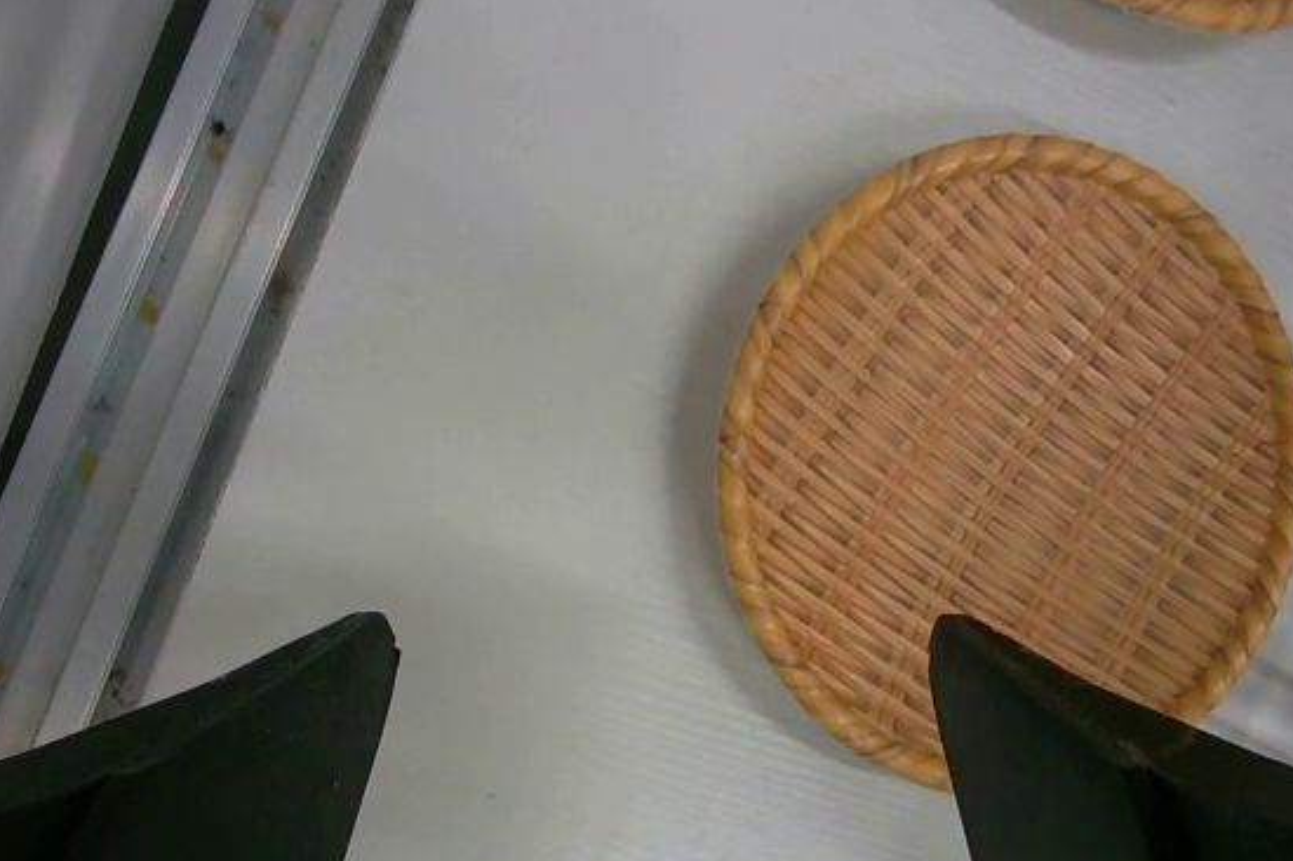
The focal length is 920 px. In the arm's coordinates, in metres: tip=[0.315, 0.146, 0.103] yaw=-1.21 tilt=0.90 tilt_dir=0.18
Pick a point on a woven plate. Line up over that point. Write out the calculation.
Woven plate: at (1014, 410)
Where the gripper would land: (608, 593)
Error right in the image ~ 0.111 m
Error up in the image ~ 0.048 m
Image right, in the arm's axes = (cos(yaw), sin(yaw)) = (cos(-1.21), sin(-1.21)) = (0.353, -0.936)
Image up, in the arm's axes = (-sin(yaw), cos(yaw)) = (0.936, 0.353)
Move = error right * image right + error up * image up = 0.111 * (0.353, -0.936) + 0.048 * (0.936, 0.353) = (0.084, -0.087) m
New position = tip + move = (0.315, 0.146) + (0.084, -0.087) = (0.399, 0.059) m
Length of the move = sqrt(0.084**2 + (-0.087)**2) = 0.121 m
Lined up to begin with (within 0.02 m)? 0.121 >= 0.02, so no
